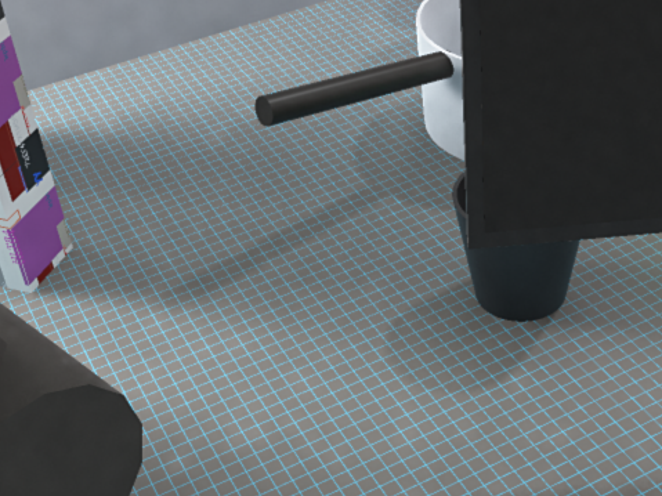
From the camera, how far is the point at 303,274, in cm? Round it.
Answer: 85 cm.
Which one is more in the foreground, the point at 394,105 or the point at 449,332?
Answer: The point at 449,332.
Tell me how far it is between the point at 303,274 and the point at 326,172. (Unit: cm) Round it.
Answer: 13 cm.
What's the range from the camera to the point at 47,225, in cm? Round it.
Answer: 87 cm.
